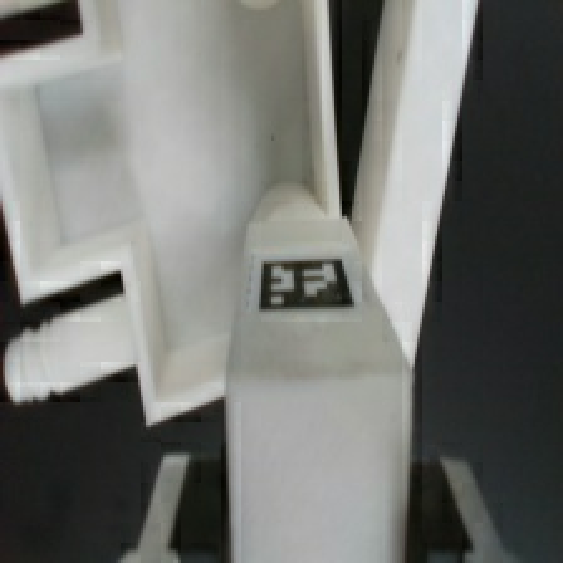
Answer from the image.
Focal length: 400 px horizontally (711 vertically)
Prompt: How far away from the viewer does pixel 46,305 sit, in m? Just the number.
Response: 0.152

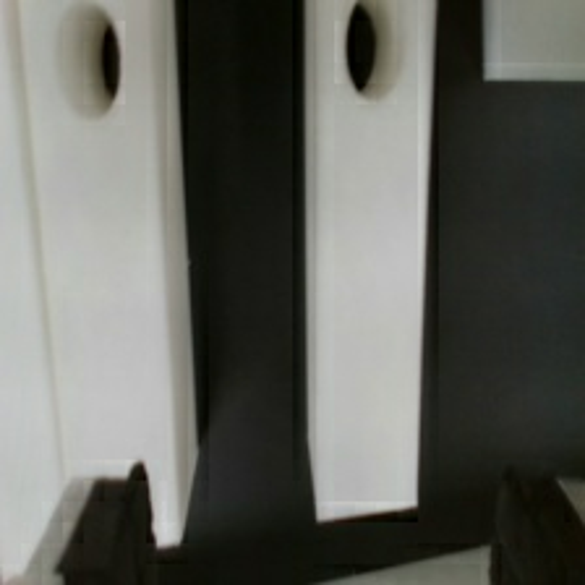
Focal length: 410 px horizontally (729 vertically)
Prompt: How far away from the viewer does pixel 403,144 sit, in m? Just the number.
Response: 0.109

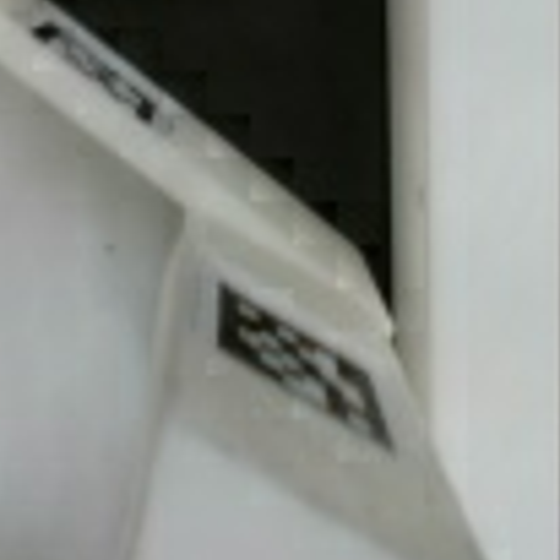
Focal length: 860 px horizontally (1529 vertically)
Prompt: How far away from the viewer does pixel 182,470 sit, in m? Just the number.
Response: 0.068

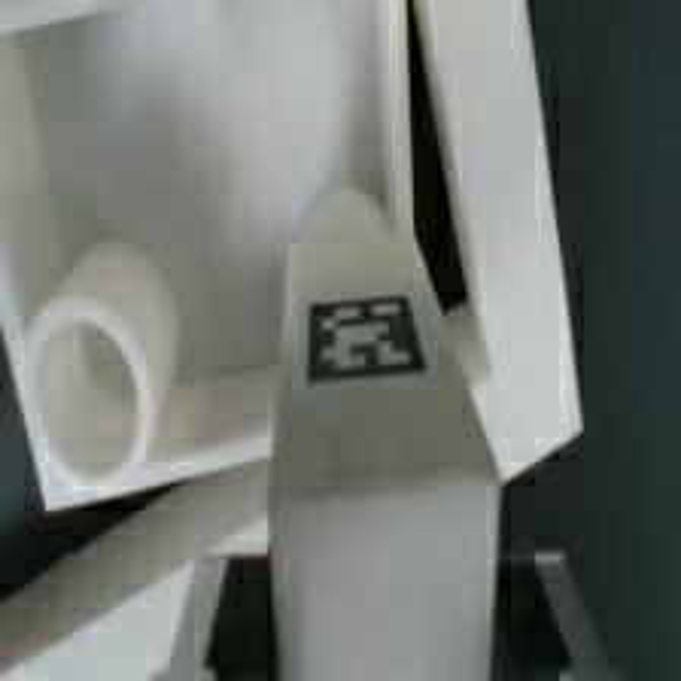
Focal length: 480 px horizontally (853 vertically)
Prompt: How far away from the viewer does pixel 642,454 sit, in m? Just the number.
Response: 0.169

